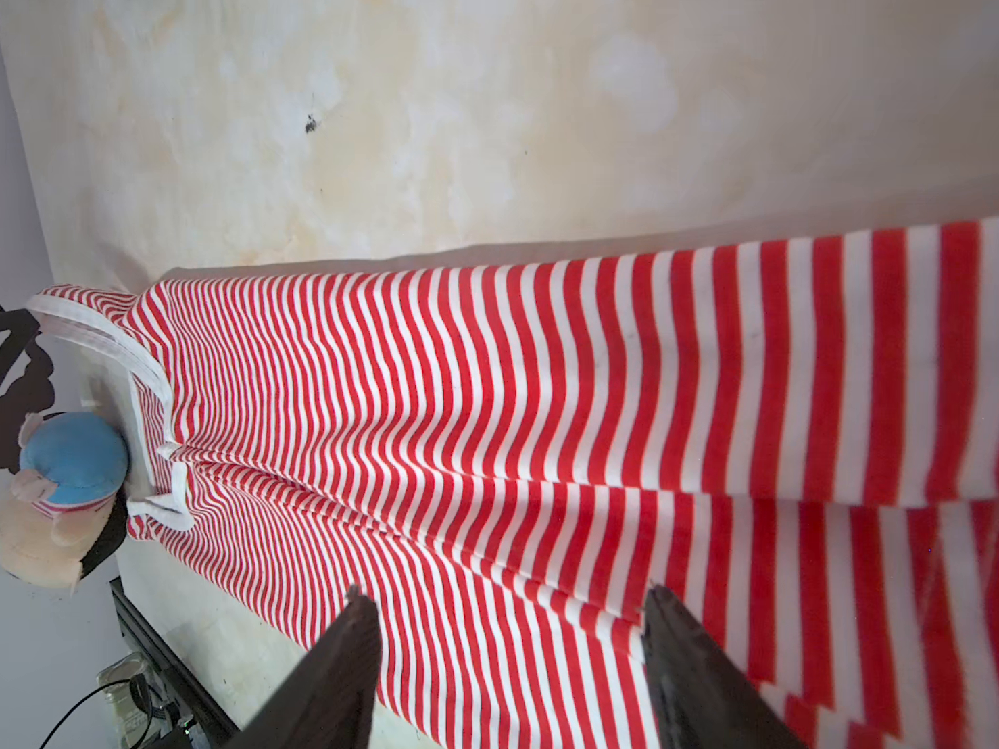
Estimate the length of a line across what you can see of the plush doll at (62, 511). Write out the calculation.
Physical size ≈ 16.0 cm
Opposite edges: (38, 585), (95, 416)
Size in the image = √((95 - 38)² + (585 - 416)²) = 178 px
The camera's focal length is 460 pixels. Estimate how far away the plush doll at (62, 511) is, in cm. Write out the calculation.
Depth = focal length × physical size / size in the image = 460 × 16.0 / 178 = 41.3 cm
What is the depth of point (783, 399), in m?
0.100
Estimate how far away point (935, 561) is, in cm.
8.9
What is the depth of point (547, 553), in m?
0.144
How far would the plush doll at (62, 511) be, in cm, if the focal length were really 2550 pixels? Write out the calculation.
Depth = focal length × physical size / size in the image = 2550 × 16.0 / 178 = 229.2 cm
